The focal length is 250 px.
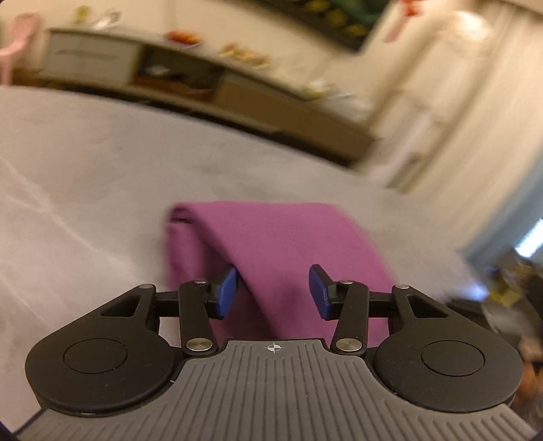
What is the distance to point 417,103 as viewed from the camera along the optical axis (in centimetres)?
156.3

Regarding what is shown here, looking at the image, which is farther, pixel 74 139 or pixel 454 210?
pixel 454 210

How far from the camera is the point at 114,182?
23.7 centimetres

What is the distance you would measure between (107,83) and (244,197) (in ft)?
4.29

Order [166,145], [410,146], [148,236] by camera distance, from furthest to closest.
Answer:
[410,146] > [166,145] > [148,236]

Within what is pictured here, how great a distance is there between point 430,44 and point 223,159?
7.670 ft

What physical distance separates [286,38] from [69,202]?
171.0 cm

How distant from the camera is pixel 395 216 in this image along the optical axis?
21.95 inches

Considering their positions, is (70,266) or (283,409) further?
(70,266)

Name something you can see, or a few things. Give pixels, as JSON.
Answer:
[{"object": "purple cloth", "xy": [272, 237]}]

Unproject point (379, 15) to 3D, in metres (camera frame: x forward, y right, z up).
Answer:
(1.260, 0.725, 1.403)

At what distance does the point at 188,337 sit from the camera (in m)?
0.07

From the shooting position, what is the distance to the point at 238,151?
415mm

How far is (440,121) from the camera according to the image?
1.62m

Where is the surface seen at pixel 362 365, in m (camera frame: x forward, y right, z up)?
(0.055, 0.022, -0.039)

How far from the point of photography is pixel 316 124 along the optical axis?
1.53 metres

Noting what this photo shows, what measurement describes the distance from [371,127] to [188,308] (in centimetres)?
213.2

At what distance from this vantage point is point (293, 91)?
138.1 centimetres
